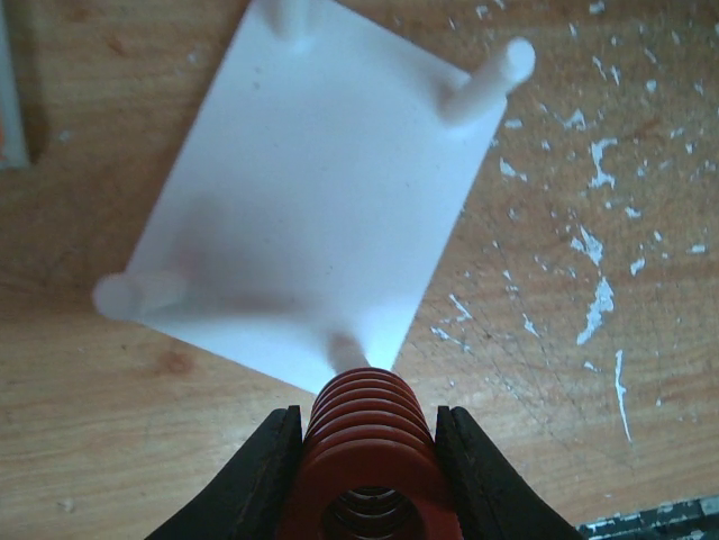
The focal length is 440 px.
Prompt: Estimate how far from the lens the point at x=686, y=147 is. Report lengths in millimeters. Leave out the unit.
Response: 232

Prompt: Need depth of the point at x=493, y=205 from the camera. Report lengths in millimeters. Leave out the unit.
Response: 217

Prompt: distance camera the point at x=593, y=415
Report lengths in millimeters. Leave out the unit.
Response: 228

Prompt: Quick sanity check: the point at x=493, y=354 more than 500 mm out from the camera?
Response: No.

